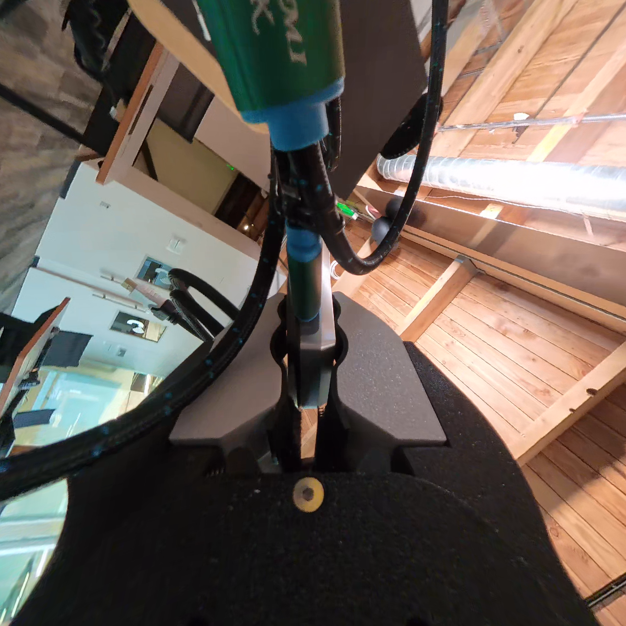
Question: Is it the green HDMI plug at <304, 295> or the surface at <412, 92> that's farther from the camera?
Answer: The surface at <412, 92>, it's more distant.

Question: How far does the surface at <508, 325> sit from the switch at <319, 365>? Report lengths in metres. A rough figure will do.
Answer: approx 2.6 m

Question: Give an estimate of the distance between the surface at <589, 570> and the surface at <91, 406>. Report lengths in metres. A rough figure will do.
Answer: About 6.0 m.

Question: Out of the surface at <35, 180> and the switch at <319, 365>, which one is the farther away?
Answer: The surface at <35, 180>, it's more distant.

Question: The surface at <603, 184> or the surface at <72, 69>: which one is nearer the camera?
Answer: The surface at <603, 184> is nearer the lens.

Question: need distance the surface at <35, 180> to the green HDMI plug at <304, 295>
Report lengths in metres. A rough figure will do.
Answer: Roughly 4.0 m in a straight line.

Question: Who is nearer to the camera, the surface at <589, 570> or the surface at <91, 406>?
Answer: I'd say the surface at <589, 570>.

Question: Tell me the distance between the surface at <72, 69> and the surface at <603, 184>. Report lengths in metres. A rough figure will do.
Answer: ~4.1 m

